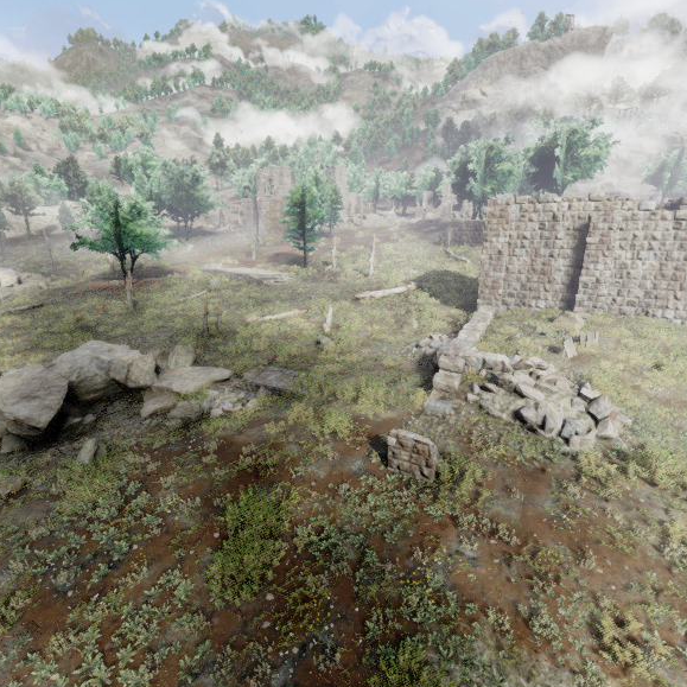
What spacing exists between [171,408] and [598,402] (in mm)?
15617

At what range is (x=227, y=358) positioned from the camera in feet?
65.0

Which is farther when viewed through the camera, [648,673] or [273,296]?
[273,296]

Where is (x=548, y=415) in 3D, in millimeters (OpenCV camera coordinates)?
(6373, 2240, 12004)

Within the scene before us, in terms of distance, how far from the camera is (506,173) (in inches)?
1787

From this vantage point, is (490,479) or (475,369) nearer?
(490,479)

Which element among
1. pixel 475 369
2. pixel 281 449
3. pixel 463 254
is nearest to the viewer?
pixel 281 449

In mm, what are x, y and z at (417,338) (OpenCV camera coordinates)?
(3959, -278, 20667)

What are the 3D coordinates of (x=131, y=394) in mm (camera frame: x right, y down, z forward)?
(-9741, 2320, 17213)

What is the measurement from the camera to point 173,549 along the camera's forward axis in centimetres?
866

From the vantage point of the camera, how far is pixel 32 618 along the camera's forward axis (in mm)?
7282

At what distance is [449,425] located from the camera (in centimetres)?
1222

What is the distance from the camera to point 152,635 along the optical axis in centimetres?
716

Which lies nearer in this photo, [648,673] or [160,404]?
[648,673]

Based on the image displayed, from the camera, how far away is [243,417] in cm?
1373

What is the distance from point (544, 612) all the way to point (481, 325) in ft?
42.2

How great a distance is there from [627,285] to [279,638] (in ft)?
72.1

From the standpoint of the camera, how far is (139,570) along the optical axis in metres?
8.20

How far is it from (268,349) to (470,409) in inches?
460

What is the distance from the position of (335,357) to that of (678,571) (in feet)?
44.9

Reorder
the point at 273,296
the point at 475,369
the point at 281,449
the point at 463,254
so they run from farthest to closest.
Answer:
the point at 463,254 → the point at 273,296 → the point at 475,369 → the point at 281,449

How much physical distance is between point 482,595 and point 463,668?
4.72ft

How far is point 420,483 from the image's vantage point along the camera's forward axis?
1033 centimetres
